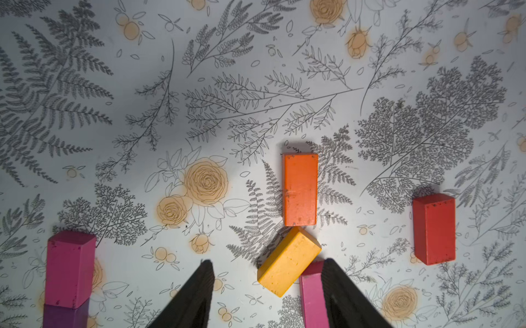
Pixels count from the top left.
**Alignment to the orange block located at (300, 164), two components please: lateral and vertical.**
Roughly 1.1 in right and 0.6 in up.

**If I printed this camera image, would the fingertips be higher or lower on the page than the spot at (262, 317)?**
In the camera image, the fingertips appear higher than the spot at (262, 317).

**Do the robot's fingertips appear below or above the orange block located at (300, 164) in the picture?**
In the picture, the robot's fingertips are below the orange block located at (300, 164).

